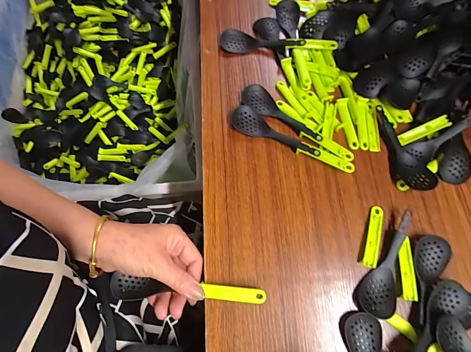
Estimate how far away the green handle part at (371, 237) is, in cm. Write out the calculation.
Edges: (380, 206), (367, 267)
Physical size across the view: about 7.6 cm
Size in the image = sqrt((380 - 367)^2 + (267 - 206)^2) = 62 px
Focal length: about 280 px
Depth = focal length * physical size / size in the image = 280 * 7.6 / 62 = 34.3 cm
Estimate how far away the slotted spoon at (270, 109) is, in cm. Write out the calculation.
Edges: (243, 89), (353, 159)
Physical size across the view: about 18.7 cm
Size in the image = sqrt((353 - 243)^2 + (159 - 89)^2) = 130 px
Depth = focal length * physical size / size in the image = 280 * 18.7 / 130 = 40.3 cm
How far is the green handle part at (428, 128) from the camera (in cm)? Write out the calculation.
Edges: (399, 142), (449, 120)
Physical size across the view: about 7.4 cm
Size in the image = sqrt((449 - 399)^2 + (142 - 120)^2) = 55 px
Depth = focal length * physical size / size in the image = 280 * 7.4 / 55 = 37.7 cm
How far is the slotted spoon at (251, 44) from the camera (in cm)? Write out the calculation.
Edges: (219, 41), (335, 41)
Physical size across the view: about 18.4 cm
Size in the image = 335 - 219 = 116 px
Depth = focal length * physical size / size in the image = 280 * 18.4 / 116 = 44.4 cm
